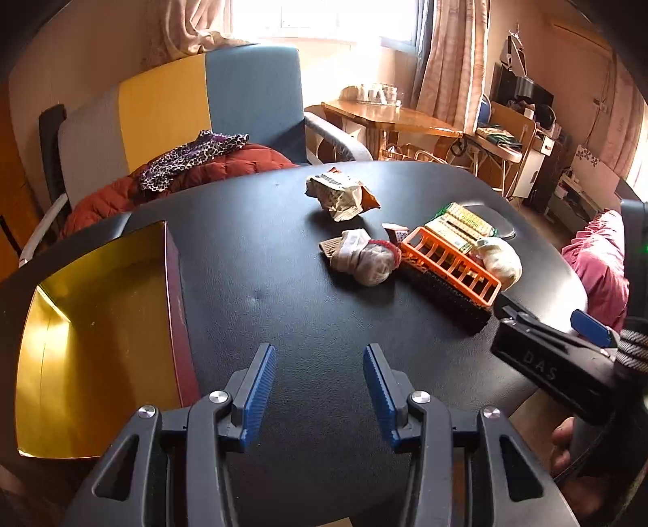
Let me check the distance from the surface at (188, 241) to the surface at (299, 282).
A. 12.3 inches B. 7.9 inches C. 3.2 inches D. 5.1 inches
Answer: B
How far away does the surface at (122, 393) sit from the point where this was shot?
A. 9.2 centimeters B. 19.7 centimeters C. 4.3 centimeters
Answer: B
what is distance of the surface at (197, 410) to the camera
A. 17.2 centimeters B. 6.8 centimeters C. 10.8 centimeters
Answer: B
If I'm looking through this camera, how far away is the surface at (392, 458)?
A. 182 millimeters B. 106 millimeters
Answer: A
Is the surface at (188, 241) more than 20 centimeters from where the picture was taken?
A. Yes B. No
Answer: A
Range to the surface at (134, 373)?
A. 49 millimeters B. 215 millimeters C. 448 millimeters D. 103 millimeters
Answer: B
